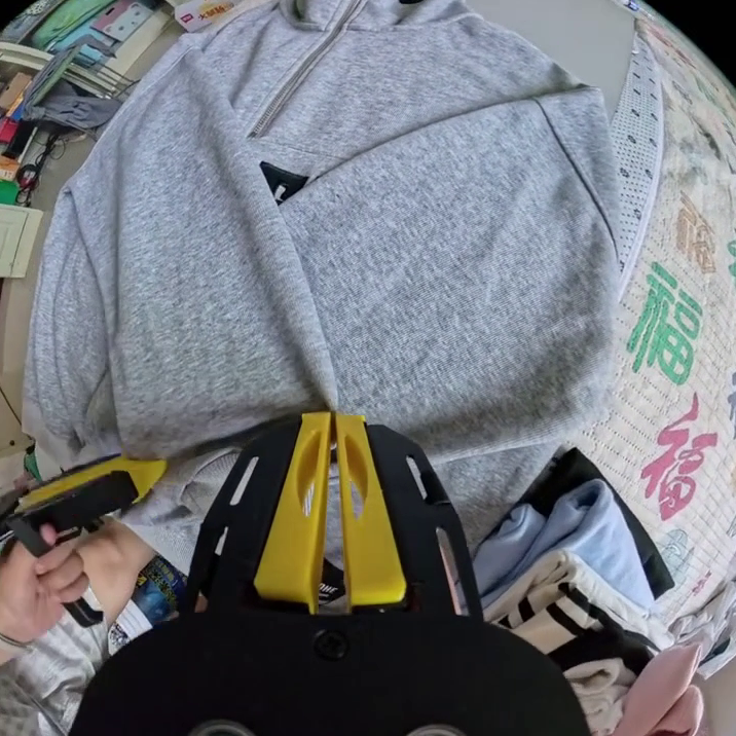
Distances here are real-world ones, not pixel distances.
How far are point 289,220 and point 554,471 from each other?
0.314m

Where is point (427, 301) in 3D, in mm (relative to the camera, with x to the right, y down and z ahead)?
(45, -51, 218)

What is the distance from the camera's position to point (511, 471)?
22.0 centimetres

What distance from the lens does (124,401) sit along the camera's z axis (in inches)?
8.36

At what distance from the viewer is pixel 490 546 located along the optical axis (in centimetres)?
21.1

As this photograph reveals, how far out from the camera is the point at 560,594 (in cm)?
14.3

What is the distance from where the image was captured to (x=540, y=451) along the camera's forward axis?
214 mm

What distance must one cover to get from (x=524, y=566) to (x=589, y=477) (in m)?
0.100

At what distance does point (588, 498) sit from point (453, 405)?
15.6 cm

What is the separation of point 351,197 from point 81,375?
352 mm

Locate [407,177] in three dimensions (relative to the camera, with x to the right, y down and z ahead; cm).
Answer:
(3.4, -15.5, 21.2)

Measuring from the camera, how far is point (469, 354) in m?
0.216

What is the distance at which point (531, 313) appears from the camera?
0.208 m

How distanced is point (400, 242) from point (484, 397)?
13.4 centimetres

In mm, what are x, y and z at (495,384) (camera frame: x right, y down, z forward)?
(98, 10, 212)

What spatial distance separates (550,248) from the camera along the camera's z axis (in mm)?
203

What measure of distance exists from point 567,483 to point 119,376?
0.431 meters

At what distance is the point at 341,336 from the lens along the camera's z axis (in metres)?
0.224
